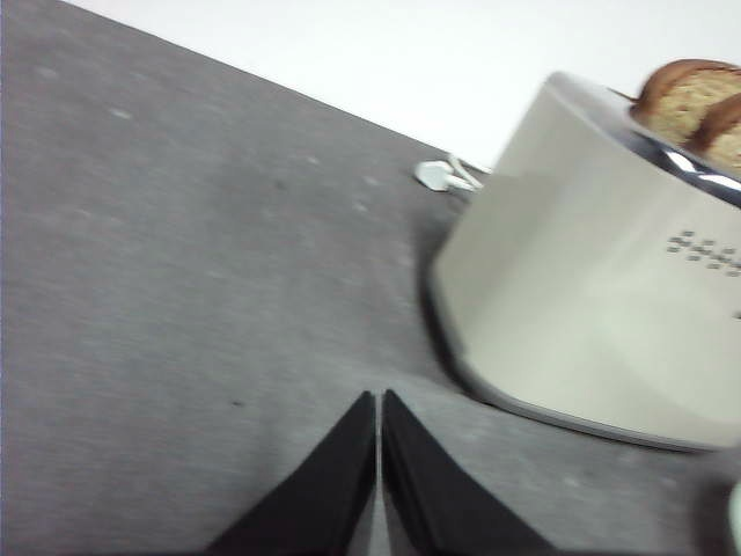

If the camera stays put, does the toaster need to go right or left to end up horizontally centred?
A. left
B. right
A
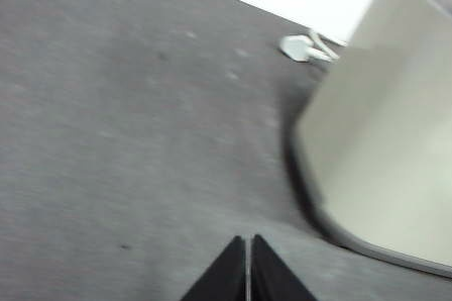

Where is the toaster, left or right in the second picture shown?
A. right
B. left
A
